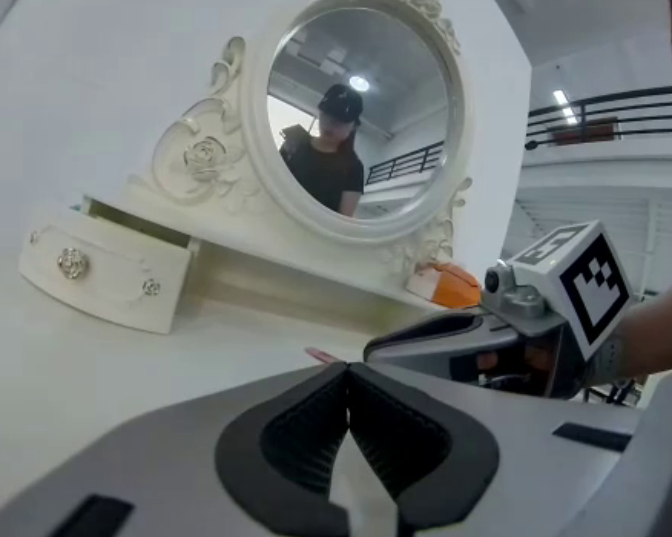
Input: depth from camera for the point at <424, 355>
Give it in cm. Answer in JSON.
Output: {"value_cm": 13.9}
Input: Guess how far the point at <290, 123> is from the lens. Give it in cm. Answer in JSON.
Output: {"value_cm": 38.2}
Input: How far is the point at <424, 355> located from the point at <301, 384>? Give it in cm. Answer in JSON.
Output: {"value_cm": 8.8}
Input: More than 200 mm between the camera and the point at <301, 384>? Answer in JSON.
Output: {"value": false}
